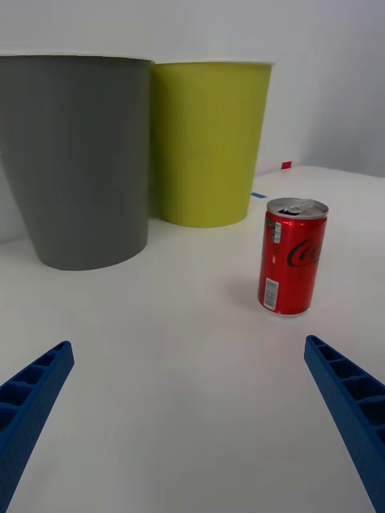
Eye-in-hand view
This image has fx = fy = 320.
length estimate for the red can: 10.9 cm
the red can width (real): 4.8 cm
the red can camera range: 26.2 cm
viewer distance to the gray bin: 32.0 cm
